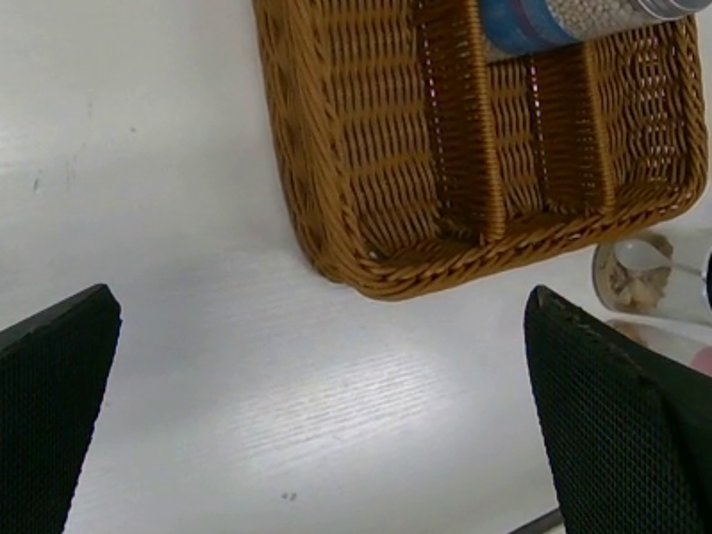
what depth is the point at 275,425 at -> 383 mm
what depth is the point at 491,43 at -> 386 mm
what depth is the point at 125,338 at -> 338 mm
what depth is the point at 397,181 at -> 404 mm
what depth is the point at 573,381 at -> 116 mm
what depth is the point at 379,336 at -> 414 mm
